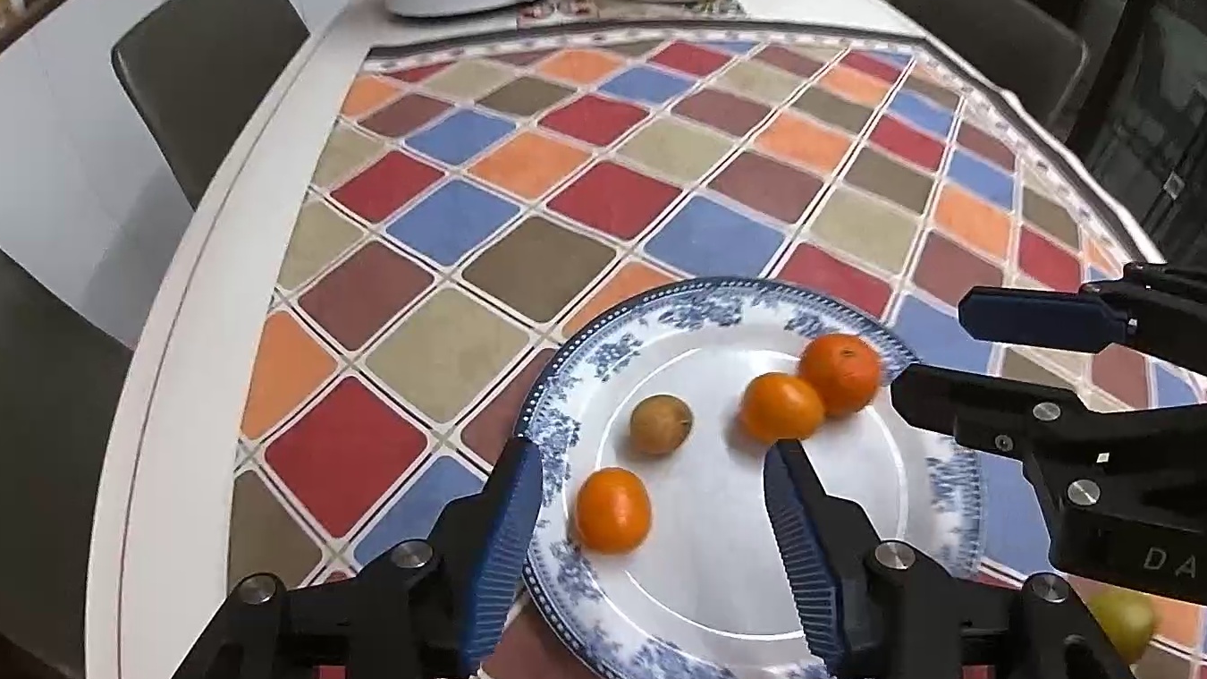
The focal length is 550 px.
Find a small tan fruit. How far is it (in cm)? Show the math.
Position in the image: (661, 420)
Opposite edges: (629, 425), (692, 425)
Apparent size = 692 - 629 = 63 px
True size ≈ 2.7 cm
Depth = focal length × true size / apparent size = 550 × 2.7 / 63 = 23.6 cm
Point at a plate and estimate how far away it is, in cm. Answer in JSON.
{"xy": [686, 622], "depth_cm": 19.1}
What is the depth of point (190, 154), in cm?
47.2
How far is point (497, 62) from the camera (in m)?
0.494
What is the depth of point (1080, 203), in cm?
42.1
